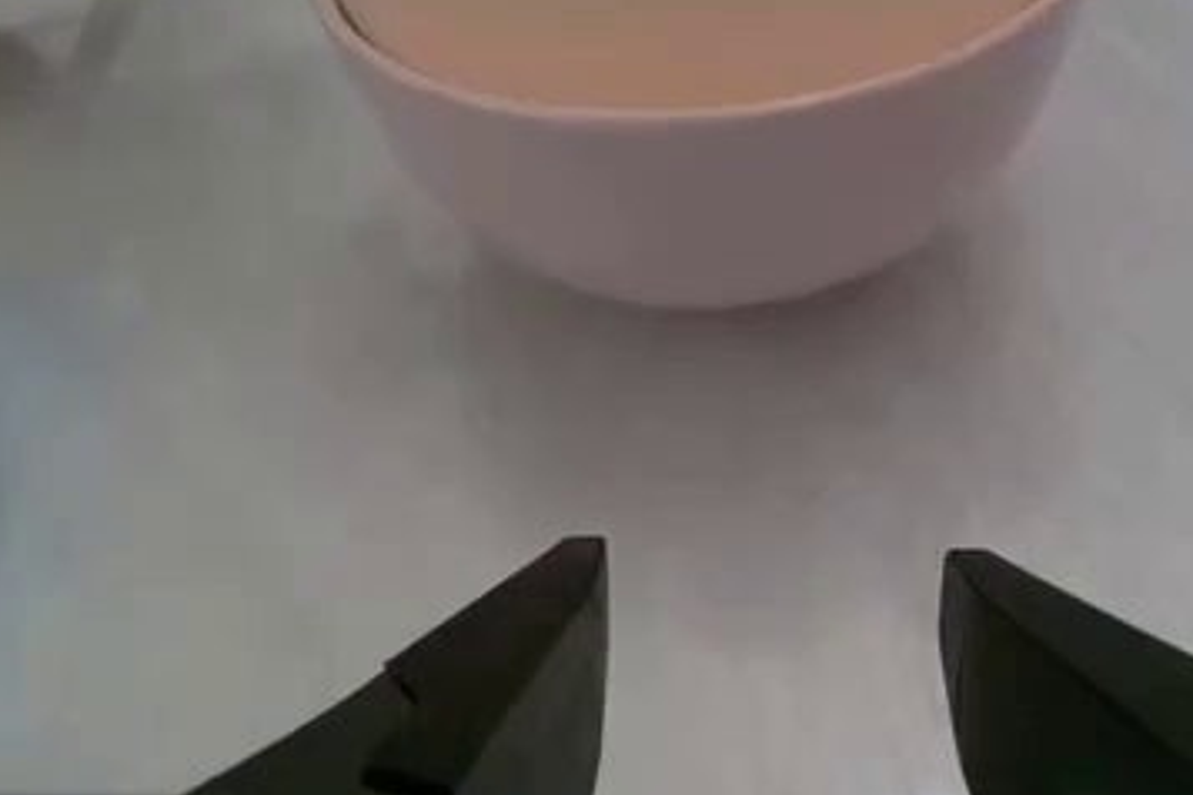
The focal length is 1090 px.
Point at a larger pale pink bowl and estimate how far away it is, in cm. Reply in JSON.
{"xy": [703, 165], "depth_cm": 20.7}
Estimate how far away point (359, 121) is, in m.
0.37
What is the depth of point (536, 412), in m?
0.27
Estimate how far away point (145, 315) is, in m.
0.31
